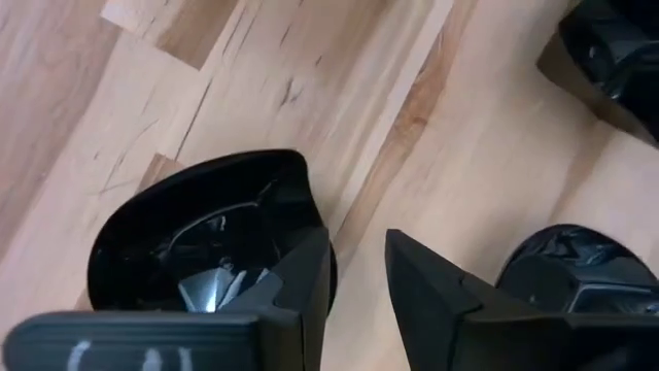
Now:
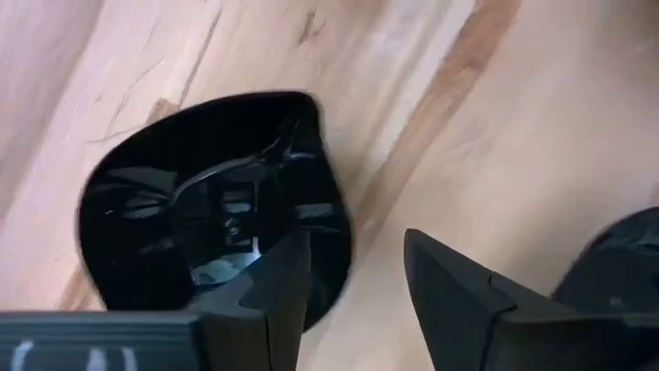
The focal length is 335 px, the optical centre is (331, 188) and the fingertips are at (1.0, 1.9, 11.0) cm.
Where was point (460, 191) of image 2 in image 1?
[414, 221]
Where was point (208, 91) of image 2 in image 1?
[202, 146]
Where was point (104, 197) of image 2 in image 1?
[116, 246]
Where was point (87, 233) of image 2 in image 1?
[95, 274]
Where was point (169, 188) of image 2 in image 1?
[172, 232]
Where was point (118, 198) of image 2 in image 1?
[131, 245]
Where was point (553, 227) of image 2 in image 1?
[484, 245]
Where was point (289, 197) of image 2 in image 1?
[277, 234]
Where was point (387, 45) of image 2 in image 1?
[353, 105]
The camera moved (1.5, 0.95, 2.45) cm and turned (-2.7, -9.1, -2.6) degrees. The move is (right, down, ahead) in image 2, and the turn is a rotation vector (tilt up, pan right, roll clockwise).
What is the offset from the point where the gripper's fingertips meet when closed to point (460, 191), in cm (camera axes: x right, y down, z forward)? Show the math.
Match in image 1: (414, 221)
Lens distortion: small
Without the rotation = (414, 221) rotated by (2.7, 9.1, 2.6) degrees = (471, 212)
Shift in y = 212 − 191 = 21 px
Pixels from centre = 212 − 188 = 24 px
Depth = (focal length × move down − pixels from centre × move ahead) ÷ shift = (335 × 0.95 − 24 × 2.45) ÷ 21 = (318.25 − 58.8) ÷ 21 = 259.45 ÷ 21 = 12.4 cm
Right of the camera = (x − centre x) × depth ÷ focal length = (460 − 331) × 12.4 ÷ 335 = 4.8 cm
Down from the camera = (y − centre y) × depth ÷ focal length = (191 − 188) × 12.4 ÷ 335 = 0.1 cm
Offset = (right, down, depth) − fingertips = (4.8, 0.1, 12.4) − (1.0, 1.9, 11.0) = (3.8, -1.8, 1.4) cm
Would the fingertips close on that exact spot? no
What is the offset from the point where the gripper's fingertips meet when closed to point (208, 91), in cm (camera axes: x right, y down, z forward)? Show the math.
Match in image 1: (202, 146)
Lens distortion: small
Without the rotation = (202, 146) rotated by (2.7, 9.1, 2.6) degrees = (262, 128)
Shift in x = 262 − 208 = 54 px
Pixels from centre = 262 − 331 = -69 px
Depth = (focal length × move right − pixels from centre × move ahead) ÷ shift = (335 × 1.5 − (-69) × 2.45) ÷ 54 = (502.5 − (-169.05)) ÷ 54 = 671.55 ÷ 54 = 12.4 cm
Right of the camera = (x − centre x) × depth ÷ focal length = (208 − 331) × 12.4 ÷ 335 = -4.6 cm
Down from the camera = (y − centre y) × depth ÷ focal length = (91 − 188) × 12.4 ÷ 335 = -3.6 cm
Offset = (right, down, depth) − fingertips = (-4.6, -3.6, 12.4) − (1.0, 1.9, 11.0) = (-5.6, -5.5, 1.4) cm
Would the fingertips close on that exact spot? no
